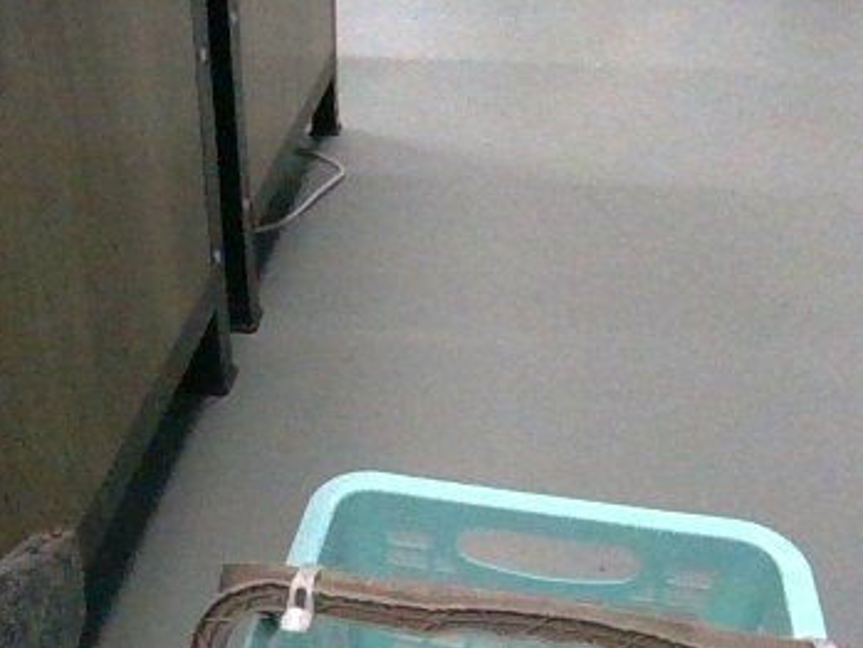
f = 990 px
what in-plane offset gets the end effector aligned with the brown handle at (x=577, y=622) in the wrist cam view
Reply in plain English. The move is 66 mm right and 202 mm down.
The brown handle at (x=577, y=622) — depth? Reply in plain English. 366 mm or so.
